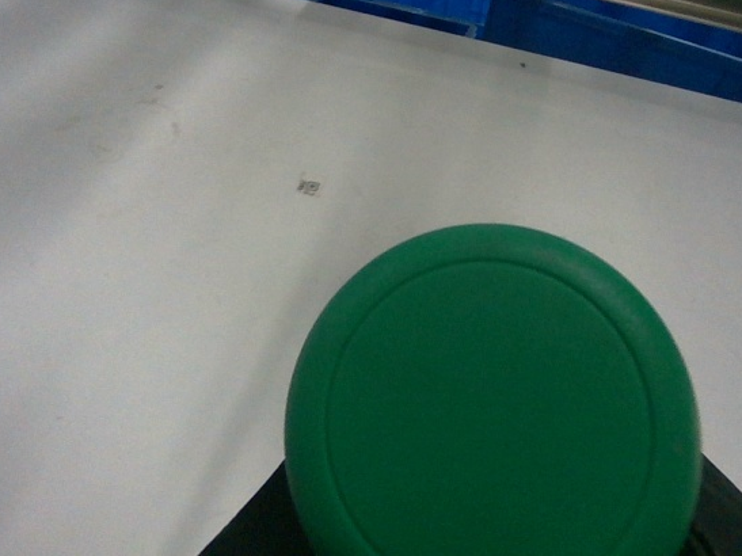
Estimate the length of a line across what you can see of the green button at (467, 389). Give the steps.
Physical size ≈ 4.8 cm
Opposite edges: (289, 389), (692, 389)
Size in pixels = 692 - 289 = 403 px
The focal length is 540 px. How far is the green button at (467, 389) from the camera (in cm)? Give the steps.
Depth = focal length × physical size / size in pixels = 540 × 4.8 / 403 = 6.4 cm
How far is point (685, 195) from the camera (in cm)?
41.9
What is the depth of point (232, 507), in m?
0.230
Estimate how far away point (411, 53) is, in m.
0.493
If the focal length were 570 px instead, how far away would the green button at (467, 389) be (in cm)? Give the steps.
Depth = focal length × physical size / size in pixels = 570 × 4.8 / 403 = 6.8 cm
